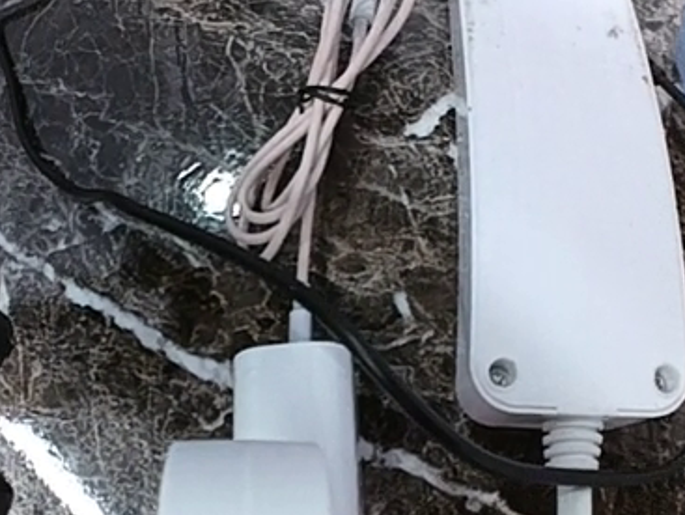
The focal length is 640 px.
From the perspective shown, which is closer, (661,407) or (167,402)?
(661,407)

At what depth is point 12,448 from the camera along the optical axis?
174 millimetres

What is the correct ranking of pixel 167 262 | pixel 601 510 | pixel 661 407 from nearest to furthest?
1. pixel 661 407
2. pixel 601 510
3. pixel 167 262

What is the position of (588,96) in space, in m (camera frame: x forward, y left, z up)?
(0.145, -0.060, 0.039)

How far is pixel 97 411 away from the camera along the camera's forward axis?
0.18 m

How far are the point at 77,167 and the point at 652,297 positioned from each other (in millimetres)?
171

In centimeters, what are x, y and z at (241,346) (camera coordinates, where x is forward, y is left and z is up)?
(17.9, 2.9, -2.5)

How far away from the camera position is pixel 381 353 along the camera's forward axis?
0.18 meters

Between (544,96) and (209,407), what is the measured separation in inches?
4.79

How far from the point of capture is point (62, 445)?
17.4 cm

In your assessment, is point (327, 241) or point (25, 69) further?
point (25, 69)

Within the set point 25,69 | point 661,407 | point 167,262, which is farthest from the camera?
point 25,69

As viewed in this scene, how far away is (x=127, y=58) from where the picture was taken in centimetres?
20.4

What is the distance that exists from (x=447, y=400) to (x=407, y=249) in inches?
1.73

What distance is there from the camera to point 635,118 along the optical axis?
0.14 meters

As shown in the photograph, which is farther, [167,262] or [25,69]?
[25,69]

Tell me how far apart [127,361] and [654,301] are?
5.60 inches

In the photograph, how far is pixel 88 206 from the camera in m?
0.19

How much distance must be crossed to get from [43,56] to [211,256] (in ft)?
0.34

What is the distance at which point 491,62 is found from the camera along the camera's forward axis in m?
0.15

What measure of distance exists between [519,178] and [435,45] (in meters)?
0.08

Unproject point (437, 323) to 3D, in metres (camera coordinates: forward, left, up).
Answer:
(0.178, -0.027, -0.018)

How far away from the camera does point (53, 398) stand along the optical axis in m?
0.18
